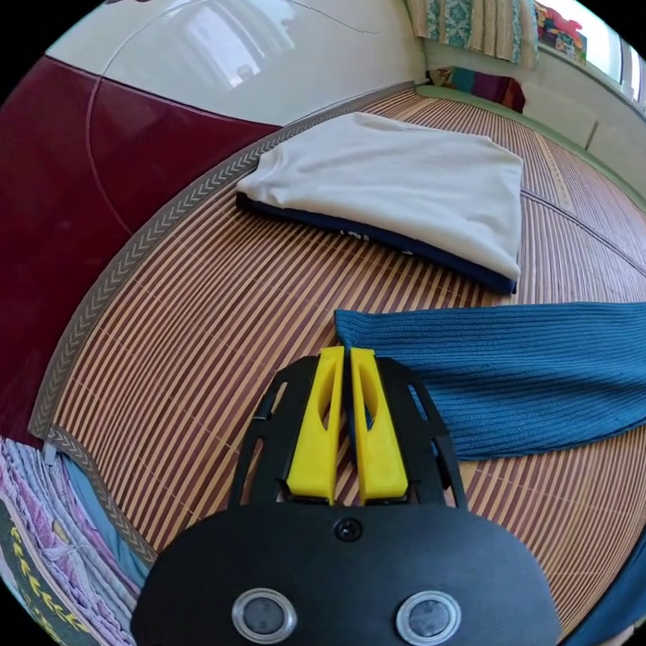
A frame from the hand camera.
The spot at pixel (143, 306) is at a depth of 10.2 inches.
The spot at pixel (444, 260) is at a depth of 8.5 inches.
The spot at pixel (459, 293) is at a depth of 8.5 inches.
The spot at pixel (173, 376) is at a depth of 8.2 inches.
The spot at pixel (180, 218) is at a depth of 10.7 inches.
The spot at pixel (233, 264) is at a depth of 10.7 inches.
